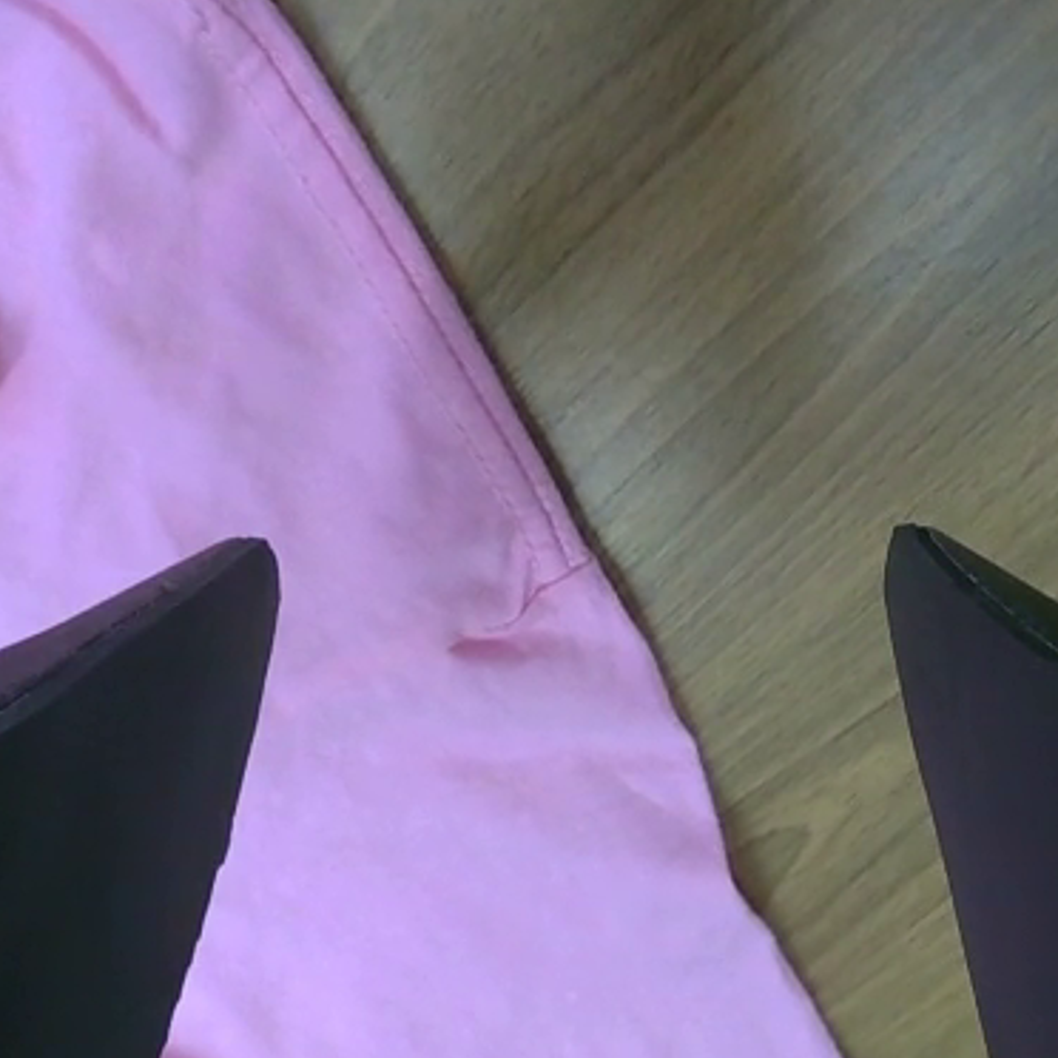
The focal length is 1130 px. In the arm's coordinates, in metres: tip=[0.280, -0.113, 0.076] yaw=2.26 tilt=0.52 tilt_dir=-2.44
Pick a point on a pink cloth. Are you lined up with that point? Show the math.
Pink cloth: at (7, 92)
Where the gripper would land: (589, 422)
Error right in the picture ≈ -0.089 m
Error up in the picture ≈ 0.058 m
Picture right, in the arm's axes = (cos(yaw), sin(yaw)) = (cos(2.26), sin(2.26)) = (-0.636, 0.772)
Picture up, in the arm's axes = (-sin(yaw), cos(yaw)) = (-0.772, -0.636)
Move = error right × picture right + error up × picture up = -0.089 × (-0.636, 0.772) + 0.058 × (-0.772, -0.636) = (0.012, -0.106) m
Goal = tip + move = (0.280, -0.113) + (0.012, -0.106) = (0.292, -0.219) m
Distance to move = √(0.012² + (-0.106)²) = 0.107 m
Lined up (within 0.02 m)? 0.107 ≥ 0.02, so no
